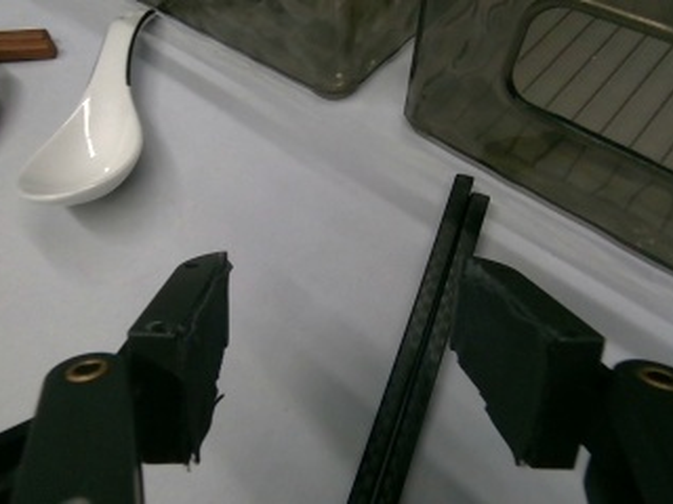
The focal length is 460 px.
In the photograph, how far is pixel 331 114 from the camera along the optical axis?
0.589 ft

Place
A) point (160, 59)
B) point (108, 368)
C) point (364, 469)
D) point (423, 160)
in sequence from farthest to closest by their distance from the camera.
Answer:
point (160, 59)
point (423, 160)
point (364, 469)
point (108, 368)

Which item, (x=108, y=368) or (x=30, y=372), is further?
(x=30, y=372)

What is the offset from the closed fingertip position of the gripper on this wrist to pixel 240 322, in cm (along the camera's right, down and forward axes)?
(-2.8, 1.5, 2.4)

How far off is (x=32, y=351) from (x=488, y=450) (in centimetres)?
13.4

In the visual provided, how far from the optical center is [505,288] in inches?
3.27

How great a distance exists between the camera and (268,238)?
0.15 m

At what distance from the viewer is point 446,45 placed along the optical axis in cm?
13.7

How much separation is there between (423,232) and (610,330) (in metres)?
0.06

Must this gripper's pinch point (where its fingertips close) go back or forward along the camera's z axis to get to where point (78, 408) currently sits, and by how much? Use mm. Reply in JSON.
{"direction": "back", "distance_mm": 58}

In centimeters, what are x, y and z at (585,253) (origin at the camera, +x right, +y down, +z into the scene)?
(7.5, 0.0, 14.4)

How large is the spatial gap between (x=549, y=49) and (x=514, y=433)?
0.522ft

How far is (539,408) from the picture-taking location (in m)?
0.07

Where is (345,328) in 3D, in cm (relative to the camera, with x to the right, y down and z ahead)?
(0.3, 2.2, 13.4)

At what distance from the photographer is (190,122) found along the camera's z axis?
0.18 meters

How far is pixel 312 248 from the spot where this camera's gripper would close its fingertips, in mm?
37

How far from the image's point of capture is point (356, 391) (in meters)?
0.12

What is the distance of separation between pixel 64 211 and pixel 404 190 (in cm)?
12.4

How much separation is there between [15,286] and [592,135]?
0.18m

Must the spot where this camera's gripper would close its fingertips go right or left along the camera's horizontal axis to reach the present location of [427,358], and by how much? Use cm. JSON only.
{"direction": "right", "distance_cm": 2.6}

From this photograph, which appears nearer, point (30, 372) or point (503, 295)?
point (503, 295)

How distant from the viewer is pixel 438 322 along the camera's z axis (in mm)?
134

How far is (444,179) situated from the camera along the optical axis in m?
0.16

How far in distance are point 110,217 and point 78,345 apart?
1.90 inches

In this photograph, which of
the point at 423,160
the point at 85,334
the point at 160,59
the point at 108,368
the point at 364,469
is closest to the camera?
the point at 108,368

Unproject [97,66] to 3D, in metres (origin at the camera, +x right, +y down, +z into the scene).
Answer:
(-0.100, -0.078, 0.182)
